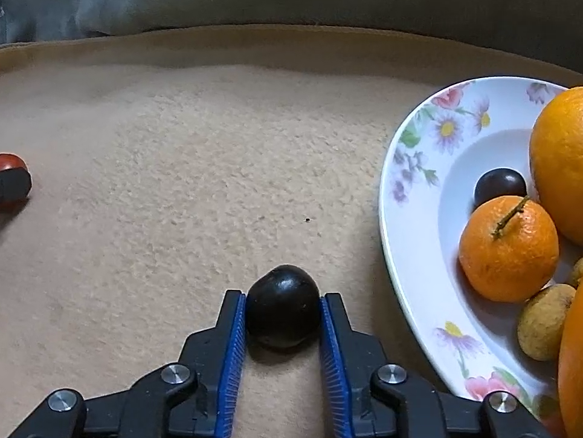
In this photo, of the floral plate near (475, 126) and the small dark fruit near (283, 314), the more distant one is the floral plate.
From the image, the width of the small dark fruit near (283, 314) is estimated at 2.3 centimeters.
